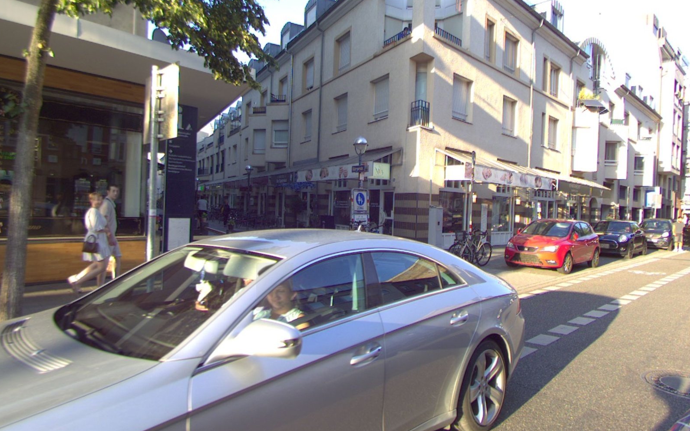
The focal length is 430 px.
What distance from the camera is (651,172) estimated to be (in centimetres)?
3476

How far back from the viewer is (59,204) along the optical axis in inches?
727

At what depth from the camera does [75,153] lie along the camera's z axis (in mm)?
15953

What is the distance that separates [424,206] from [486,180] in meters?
3.48

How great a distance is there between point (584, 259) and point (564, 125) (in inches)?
533

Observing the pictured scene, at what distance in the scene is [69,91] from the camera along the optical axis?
24.5 ft

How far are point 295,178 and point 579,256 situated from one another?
13439 mm

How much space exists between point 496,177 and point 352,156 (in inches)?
246

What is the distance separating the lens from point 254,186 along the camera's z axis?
31.5m

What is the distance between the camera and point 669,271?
12.1m

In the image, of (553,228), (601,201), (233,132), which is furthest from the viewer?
(233,132)

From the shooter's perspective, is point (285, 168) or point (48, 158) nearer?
point (48, 158)

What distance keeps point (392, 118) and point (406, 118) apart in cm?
88

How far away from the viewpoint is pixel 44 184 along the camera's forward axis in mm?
15414

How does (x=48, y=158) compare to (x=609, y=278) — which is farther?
(x=48, y=158)

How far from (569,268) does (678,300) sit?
384 cm

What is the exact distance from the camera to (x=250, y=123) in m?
30.0

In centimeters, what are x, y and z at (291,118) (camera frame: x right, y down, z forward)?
(-316, -546, 2508)

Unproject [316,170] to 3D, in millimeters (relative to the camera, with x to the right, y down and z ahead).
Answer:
(-1274, -1925, 19098)

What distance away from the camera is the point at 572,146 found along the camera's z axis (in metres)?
24.5

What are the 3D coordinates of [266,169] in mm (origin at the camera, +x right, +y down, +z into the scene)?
(-5350, -3000, 29380)

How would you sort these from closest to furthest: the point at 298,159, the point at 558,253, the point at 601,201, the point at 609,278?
the point at 609,278 → the point at 558,253 → the point at 298,159 → the point at 601,201
